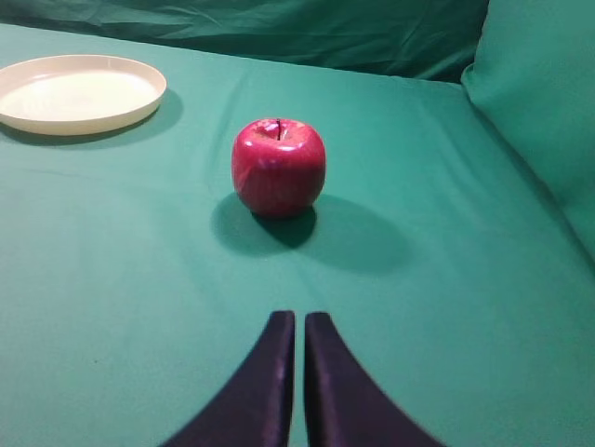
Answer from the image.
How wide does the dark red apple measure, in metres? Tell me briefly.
That'd be about 0.071 m.
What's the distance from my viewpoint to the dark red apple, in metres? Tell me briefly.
It's about 0.327 m away.
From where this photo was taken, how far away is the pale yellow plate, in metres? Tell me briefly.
The depth is 0.513 m.
